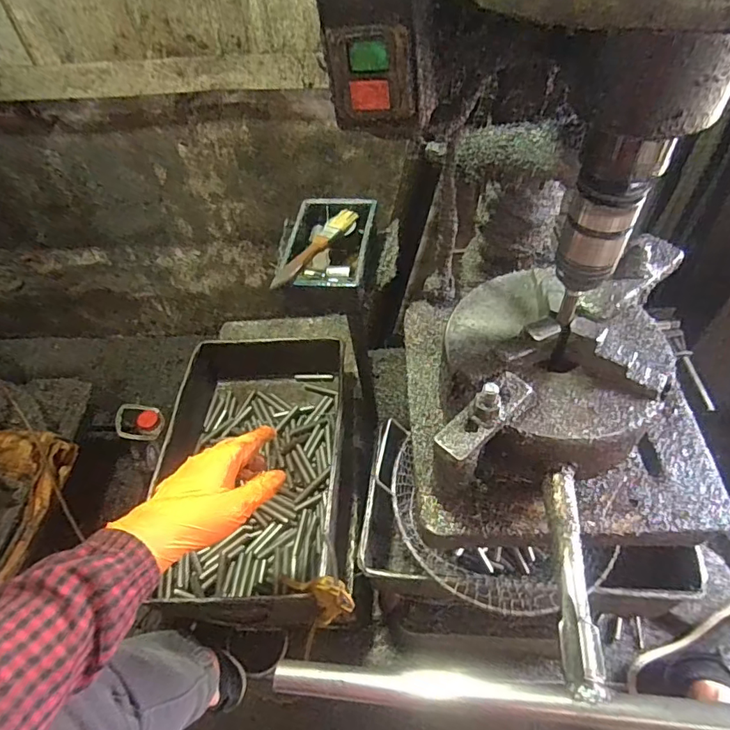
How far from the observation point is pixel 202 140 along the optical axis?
1265 millimetres

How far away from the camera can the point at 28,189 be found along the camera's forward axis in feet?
4.65

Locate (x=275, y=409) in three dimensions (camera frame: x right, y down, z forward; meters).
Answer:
(-0.173, 0.086, 0.966)

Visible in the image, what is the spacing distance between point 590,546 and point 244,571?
493mm

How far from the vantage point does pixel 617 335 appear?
456 mm

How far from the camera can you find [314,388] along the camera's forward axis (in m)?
1.00

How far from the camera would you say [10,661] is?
33.6 centimetres

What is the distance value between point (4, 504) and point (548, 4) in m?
1.15

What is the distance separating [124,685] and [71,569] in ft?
0.58

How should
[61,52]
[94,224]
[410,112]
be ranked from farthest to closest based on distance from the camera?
[94,224] → [61,52] → [410,112]

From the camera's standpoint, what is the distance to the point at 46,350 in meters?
1.88

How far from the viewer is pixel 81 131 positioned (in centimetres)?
125.7

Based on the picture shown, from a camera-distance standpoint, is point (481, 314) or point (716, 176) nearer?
point (481, 314)

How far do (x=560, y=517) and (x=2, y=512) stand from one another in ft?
3.37

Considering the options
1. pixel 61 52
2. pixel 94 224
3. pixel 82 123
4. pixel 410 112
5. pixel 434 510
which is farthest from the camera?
pixel 94 224

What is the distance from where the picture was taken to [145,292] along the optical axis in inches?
69.60

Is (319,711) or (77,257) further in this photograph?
(77,257)

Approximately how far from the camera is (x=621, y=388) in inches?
16.35

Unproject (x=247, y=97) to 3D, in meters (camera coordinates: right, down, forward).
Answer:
(-0.271, -0.615, 1.153)

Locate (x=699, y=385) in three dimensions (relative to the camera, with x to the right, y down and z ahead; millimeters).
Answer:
(585, 35, 878)

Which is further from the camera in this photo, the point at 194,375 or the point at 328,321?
the point at 328,321

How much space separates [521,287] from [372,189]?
37.83 inches

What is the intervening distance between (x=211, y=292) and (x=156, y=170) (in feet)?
1.62
